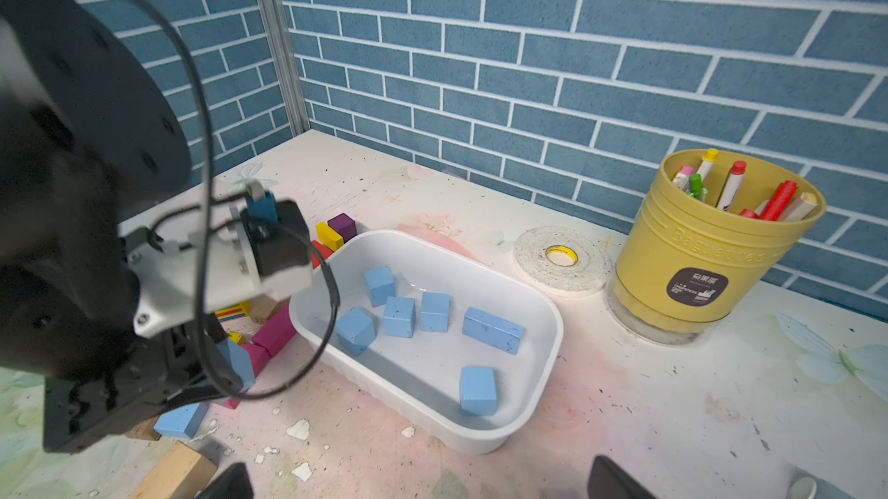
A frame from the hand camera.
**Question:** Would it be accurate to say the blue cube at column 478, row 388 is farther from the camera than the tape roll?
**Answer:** no

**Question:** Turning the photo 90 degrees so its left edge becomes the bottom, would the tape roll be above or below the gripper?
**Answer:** above

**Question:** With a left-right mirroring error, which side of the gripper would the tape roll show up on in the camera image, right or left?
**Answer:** left

